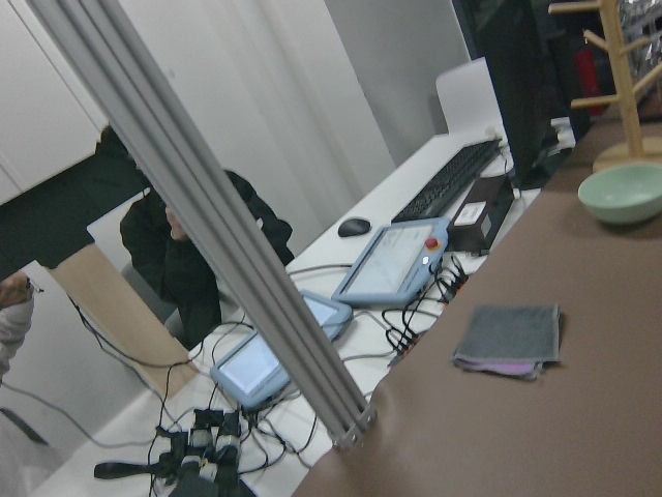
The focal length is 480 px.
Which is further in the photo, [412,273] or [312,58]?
[312,58]

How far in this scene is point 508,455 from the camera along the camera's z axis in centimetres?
53.5

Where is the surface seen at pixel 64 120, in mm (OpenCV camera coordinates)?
(-1192, -584, 2144)

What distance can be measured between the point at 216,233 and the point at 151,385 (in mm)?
753

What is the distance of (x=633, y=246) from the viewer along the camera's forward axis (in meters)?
0.718

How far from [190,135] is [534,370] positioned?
1.614 ft

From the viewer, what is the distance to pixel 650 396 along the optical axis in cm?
51.8

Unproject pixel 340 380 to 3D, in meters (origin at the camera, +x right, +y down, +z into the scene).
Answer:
(0.012, 0.164, 0.613)

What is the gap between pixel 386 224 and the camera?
4.467 ft

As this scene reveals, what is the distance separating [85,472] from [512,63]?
123.8 centimetres

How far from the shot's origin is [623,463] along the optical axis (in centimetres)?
47.2

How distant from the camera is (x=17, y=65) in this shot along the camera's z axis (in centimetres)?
201.3

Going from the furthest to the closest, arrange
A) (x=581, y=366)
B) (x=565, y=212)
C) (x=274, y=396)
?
(x=274, y=396), (x=565, y=212), (x=581, y=366)

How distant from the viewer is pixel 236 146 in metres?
2.685

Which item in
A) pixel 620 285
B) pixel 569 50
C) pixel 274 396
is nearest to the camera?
pixel 620 285

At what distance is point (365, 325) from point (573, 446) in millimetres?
548

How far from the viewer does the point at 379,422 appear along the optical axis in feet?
2.124

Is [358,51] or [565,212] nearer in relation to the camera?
[565,212]

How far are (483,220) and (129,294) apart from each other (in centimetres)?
79.1

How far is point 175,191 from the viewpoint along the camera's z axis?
463 mm

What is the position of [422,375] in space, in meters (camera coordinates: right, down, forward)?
(0.130, 0.177, 0.687)

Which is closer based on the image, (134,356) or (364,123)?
(134,356)

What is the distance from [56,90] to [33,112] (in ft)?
0.456
